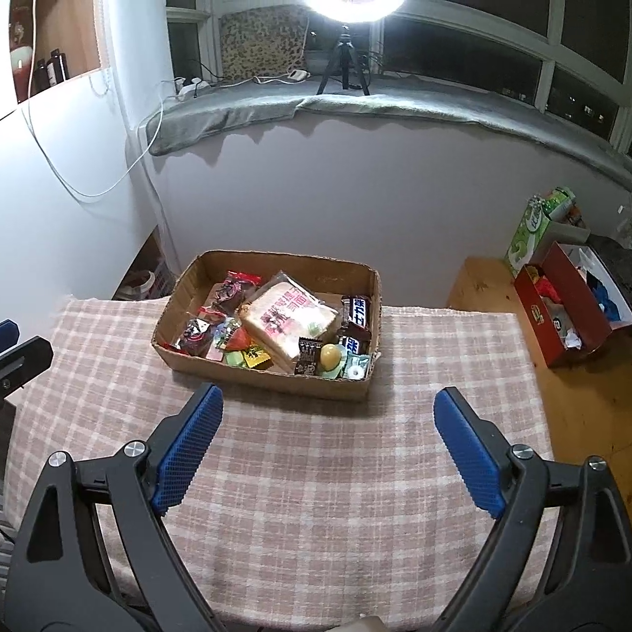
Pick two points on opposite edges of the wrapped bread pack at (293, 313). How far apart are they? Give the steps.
Actual size: about 8.7 cm
Edge pixels: (260, 343), (313, 296)
Size in the image = sqrt((313 - 260)^2 + (343 - 296)^2) = 71 px
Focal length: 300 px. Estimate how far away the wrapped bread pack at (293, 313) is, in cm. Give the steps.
Depth = focal length * actual size / size in the image = 300 * 8.7 / 71 = 36.8 cm
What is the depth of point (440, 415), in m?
0.108
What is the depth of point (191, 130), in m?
0.583
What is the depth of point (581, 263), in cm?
61.3
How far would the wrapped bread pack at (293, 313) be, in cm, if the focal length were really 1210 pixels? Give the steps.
Depth = focal length * actual size / size in the image = 1210 * 8.7 / 71 = 148.3 cm
